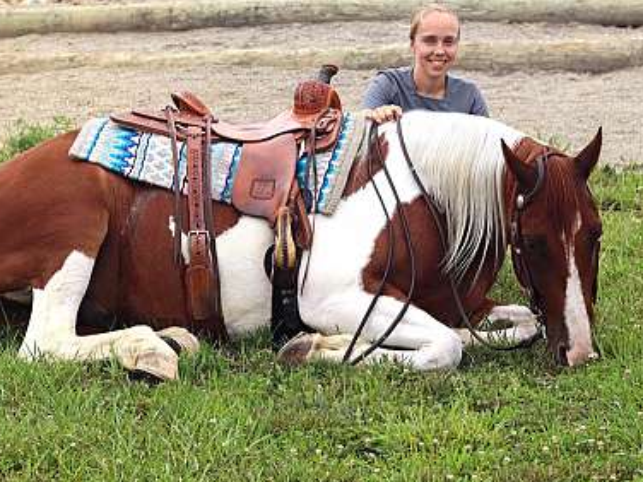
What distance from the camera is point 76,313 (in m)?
5.08

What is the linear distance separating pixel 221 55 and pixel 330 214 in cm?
589

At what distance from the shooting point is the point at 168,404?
451 cm

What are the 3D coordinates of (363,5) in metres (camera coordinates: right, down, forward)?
(0.33, -1.87, 11.79)

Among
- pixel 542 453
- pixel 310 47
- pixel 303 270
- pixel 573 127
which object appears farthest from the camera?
pixel 310 47

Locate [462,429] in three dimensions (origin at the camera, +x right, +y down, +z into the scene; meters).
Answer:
(0.41, 0.55, 4.31)

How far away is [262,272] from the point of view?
515 cm

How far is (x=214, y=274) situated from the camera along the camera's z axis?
513cm

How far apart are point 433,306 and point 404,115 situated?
0.71 metres

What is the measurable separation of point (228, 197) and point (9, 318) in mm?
946

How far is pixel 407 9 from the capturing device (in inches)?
464

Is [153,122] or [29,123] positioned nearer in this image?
[153,122]

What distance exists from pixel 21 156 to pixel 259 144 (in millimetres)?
880

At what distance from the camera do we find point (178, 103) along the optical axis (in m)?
5.48

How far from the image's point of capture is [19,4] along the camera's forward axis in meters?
13.8

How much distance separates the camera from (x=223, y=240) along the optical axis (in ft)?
16.9

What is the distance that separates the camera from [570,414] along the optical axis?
176 inches

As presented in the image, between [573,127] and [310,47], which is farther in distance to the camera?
[310,47]

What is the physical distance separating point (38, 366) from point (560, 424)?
168 cm

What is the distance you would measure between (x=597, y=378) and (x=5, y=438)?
6.07 ft

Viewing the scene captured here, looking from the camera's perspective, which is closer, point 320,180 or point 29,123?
point 320,180

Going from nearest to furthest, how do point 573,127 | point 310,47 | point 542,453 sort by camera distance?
point 542,453, point 573,127, point 310,47

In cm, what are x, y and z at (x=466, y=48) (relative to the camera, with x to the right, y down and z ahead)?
(101, -134, 1037)
